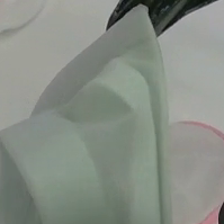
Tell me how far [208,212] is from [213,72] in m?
0.27

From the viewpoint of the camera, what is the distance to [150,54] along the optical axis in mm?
131

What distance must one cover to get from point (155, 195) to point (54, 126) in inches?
1.34

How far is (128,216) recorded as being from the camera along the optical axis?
0.391 ft

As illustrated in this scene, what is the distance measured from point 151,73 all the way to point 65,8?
0.51 m

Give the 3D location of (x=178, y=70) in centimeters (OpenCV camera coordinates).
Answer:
(8.5, -5.3, 58.5)

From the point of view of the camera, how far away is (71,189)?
11.6 centimetres

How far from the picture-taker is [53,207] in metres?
0.11

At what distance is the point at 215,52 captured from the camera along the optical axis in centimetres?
61.1

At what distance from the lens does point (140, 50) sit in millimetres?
135

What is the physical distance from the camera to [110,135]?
119 mm

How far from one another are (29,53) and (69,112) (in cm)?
45.3

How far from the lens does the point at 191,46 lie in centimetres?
61.0

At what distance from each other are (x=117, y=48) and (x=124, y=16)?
20 mm

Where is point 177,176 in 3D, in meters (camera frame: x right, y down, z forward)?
(0.058, 0.058, 0.394)

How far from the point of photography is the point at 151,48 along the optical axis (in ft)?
0.44

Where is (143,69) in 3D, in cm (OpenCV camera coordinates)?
(0.9, -1.2, 12.6)
